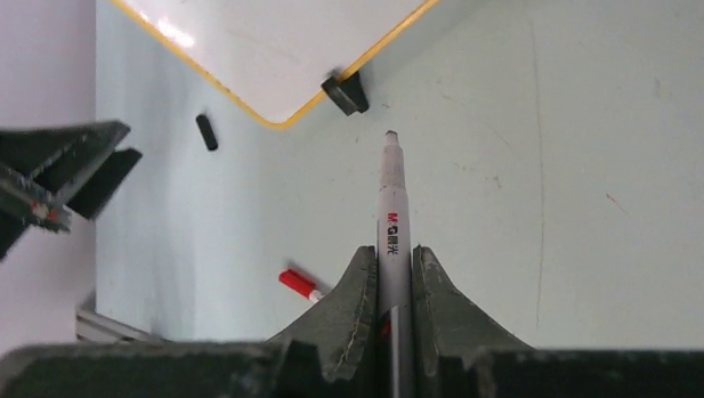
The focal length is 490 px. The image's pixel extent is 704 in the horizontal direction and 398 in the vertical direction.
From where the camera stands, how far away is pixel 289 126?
16.49 inches

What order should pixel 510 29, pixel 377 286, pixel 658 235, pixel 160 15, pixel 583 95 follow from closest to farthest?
pixel 377 286, pixel 658 235, pixel 583 95, pixel 510 29, pixel 160 15

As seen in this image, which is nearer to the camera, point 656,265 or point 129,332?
point 656,265

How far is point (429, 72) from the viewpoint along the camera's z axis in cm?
34.2

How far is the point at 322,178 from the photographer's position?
0.419 meters

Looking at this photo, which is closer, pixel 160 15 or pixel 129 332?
pixel 160 15

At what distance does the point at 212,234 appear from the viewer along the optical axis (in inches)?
21.11

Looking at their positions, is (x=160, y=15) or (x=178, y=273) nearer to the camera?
(x=160, y=15)

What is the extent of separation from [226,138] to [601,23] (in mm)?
374

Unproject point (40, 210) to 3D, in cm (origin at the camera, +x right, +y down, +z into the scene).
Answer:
(-22.9, 0.9, 38.4)

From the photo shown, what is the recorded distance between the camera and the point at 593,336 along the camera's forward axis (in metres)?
0.264

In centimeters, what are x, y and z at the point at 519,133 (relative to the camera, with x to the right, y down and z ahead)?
(10.4, -4.0, 29.5)

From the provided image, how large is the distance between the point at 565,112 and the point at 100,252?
0.686 m

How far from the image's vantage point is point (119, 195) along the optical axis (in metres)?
0.702

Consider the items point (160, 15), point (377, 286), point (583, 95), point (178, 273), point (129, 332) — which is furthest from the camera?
point (129, 332)

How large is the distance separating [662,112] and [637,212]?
5.4 centimetres

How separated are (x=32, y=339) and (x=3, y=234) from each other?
0.437 metres

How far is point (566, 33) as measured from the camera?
0.274 m

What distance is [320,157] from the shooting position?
16.57 inches

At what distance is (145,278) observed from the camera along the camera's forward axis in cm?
64.6

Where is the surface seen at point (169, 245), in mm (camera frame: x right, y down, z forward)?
(-214, 55, 602)

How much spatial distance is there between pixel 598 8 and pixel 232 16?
0.245 meters

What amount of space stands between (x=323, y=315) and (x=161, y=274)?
0.576 metres
